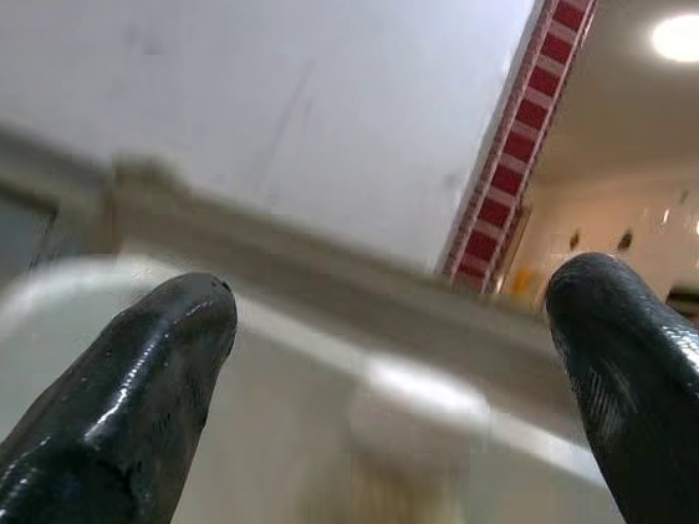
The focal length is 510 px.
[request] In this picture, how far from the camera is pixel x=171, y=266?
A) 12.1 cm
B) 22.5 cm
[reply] B
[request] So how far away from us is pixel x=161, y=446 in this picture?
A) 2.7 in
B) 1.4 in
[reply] A
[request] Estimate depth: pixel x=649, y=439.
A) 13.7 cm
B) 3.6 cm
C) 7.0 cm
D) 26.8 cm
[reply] C
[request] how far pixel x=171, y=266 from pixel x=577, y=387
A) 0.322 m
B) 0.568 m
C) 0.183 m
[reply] C
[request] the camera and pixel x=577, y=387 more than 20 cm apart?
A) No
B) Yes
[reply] A
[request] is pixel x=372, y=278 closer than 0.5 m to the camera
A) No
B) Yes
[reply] B
